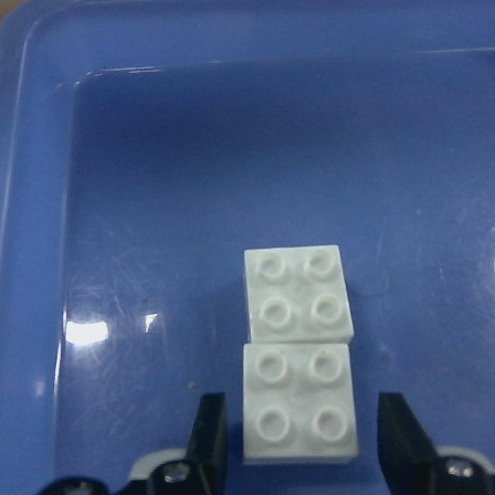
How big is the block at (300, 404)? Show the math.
Real span ≈ 3.3 cm
Edges: (300, 344), (300, 462)
Apparent span = 462 − 344 = 118 px
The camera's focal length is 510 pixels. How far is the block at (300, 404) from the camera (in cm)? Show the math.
Depth = focal length × real span ÷ apparent span = 510 × 3.3 ÷ 118 = 14.3 cm
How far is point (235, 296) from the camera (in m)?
0.183
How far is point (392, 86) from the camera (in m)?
0.239
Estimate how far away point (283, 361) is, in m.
0.150
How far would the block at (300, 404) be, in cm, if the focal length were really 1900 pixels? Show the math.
Depth = focal length × real span ÷ apparent span = 1900 × 3.3 ÷ 118 = 53.1 cm
